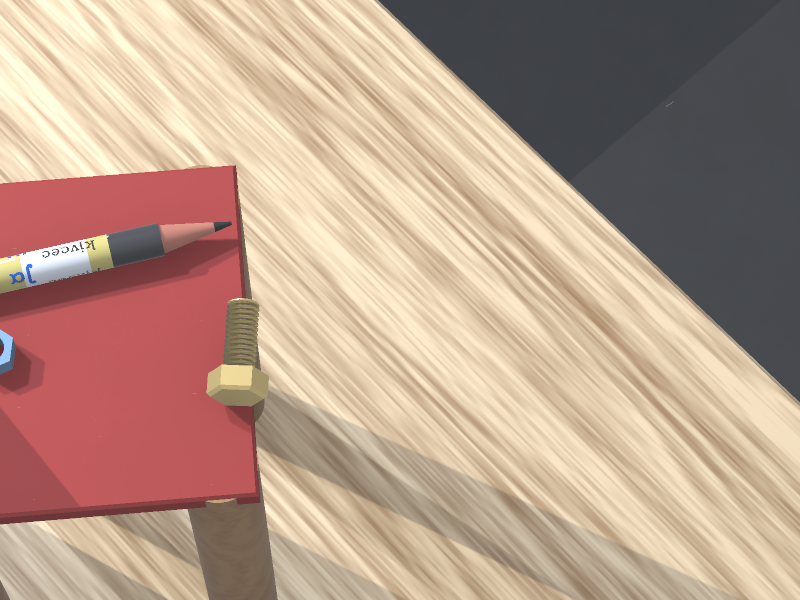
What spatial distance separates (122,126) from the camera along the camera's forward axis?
0.940 m

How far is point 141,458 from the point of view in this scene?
27.45 inches

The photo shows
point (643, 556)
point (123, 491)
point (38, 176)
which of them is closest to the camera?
point (123, 491)

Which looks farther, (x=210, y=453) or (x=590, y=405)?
(x=590, y=405)

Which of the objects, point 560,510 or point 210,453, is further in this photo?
point 560,510

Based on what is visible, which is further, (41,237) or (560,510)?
(560,510)

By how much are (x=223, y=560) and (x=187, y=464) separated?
6.1 cm

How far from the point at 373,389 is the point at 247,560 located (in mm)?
159

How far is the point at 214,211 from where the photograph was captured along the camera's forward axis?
0.728 m

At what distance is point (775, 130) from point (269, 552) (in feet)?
3.239

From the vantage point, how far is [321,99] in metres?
0.946

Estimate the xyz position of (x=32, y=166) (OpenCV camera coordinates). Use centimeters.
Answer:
(-14.4, -5.2, 93.3)

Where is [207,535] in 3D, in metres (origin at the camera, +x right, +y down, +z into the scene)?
(-0.059, 0.072, 0.727)

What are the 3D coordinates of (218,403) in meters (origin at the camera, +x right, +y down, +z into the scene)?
(-0.054, 0.031, 0.704)

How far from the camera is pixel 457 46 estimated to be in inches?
67.44

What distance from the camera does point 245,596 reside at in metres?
0.787

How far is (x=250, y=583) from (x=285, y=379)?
139 mm

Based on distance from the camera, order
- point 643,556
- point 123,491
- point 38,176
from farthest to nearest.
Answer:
point 38,176, point 643,556, point 123,491

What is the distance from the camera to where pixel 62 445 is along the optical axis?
27.50 inches

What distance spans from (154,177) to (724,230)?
97.4 cm

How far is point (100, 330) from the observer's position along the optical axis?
713mm

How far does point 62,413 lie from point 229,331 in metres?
0.055

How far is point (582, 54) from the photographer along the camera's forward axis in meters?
1.711
